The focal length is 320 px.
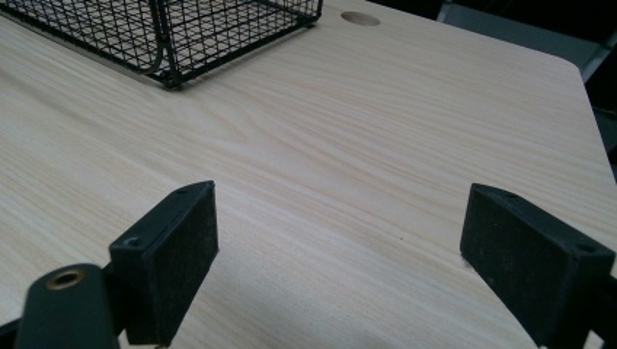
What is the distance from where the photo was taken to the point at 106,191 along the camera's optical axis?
0.149 meters

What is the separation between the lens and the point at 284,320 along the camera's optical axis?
118 mm

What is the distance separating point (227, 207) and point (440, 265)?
0.102 m

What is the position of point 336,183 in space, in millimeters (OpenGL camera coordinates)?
(16, -5, -173)

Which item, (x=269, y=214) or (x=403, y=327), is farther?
(x=269, y=214)

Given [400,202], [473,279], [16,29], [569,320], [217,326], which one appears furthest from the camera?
[16,29]

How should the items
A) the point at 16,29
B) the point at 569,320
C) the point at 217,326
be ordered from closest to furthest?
1. the point at 569,320
2. the point at 217,326
3. the point at 16,29

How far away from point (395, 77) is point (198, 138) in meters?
0.179

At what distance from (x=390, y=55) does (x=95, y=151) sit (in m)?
0.262

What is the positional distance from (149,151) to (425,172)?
158 mm

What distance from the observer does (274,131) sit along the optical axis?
19.9 centimetres

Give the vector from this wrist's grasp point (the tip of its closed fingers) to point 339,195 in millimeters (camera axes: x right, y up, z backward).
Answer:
(8, -5, -54)

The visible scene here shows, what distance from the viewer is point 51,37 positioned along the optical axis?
0.811ft

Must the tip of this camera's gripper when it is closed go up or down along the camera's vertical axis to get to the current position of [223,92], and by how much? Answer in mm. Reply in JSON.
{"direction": "up", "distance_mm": 65}

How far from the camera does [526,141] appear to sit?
0.229 meters

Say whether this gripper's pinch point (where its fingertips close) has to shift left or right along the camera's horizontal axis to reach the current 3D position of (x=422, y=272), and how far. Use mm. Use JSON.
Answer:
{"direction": "right", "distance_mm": 42}

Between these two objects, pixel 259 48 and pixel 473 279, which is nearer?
pixel 473 279

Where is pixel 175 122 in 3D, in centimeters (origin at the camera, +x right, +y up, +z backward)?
(-8.1, 3.1, -19.2)

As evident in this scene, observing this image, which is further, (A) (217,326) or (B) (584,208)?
(B) (584,208)

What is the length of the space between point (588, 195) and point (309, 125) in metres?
0.179

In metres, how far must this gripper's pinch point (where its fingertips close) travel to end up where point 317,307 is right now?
0.047

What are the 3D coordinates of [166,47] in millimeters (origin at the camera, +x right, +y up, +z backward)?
(-87, 78, -193)

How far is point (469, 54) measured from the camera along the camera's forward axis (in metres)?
0.338

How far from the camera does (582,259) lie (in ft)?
0.191

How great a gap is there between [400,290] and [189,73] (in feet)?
0.624

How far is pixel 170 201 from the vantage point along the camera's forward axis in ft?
0.232

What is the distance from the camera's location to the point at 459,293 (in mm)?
135
